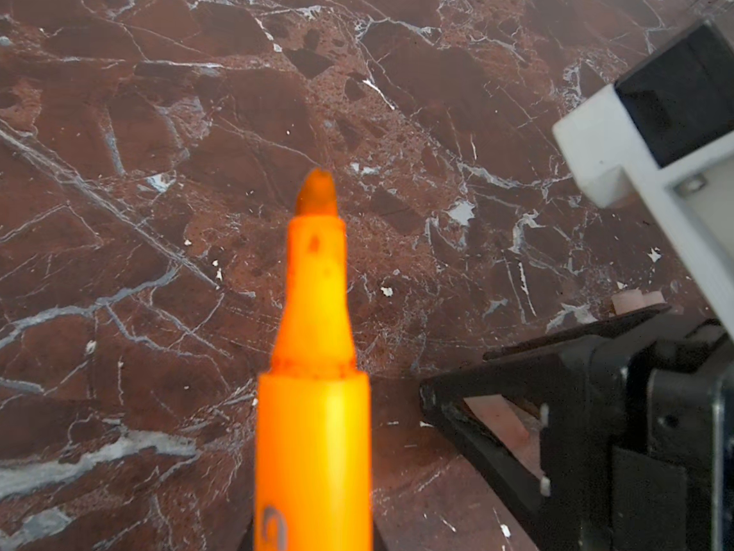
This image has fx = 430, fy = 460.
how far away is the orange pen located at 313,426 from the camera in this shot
5.1 cm or so.
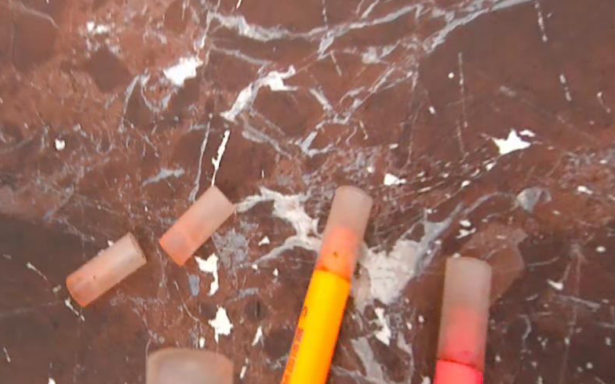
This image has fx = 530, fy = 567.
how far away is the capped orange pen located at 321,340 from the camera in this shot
21.8 cm or so.
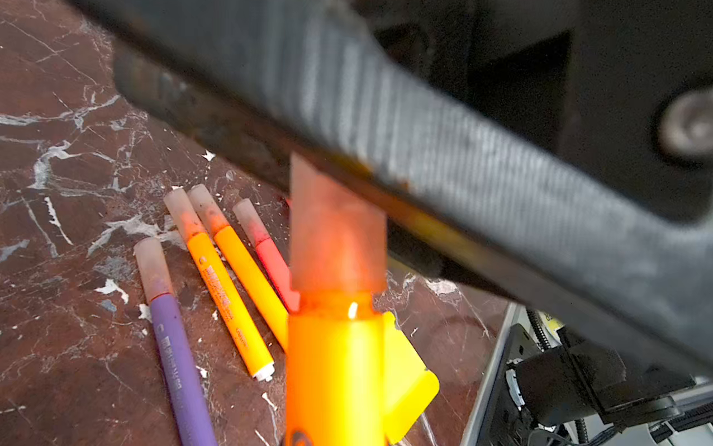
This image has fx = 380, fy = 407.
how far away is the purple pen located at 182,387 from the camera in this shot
19.4 cm or so.
